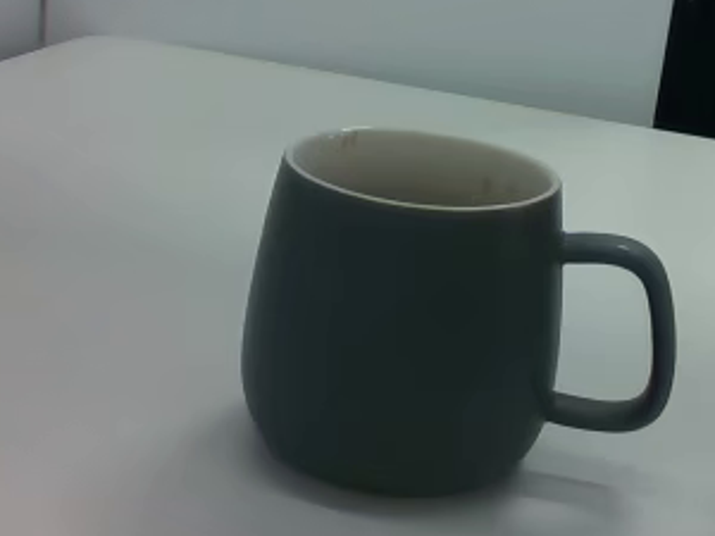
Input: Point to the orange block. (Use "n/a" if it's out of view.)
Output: n/a
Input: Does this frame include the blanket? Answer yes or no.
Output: No.
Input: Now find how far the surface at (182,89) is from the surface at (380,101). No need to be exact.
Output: Approx. 0.12 m.
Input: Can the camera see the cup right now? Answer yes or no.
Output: Yes.
